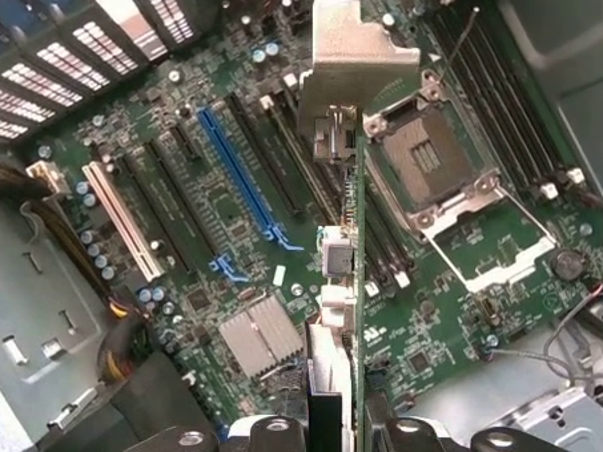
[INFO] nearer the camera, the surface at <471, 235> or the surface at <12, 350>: The surface at <12, 350>.
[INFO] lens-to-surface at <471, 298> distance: 36 cm.
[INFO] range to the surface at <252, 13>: 34 cm.
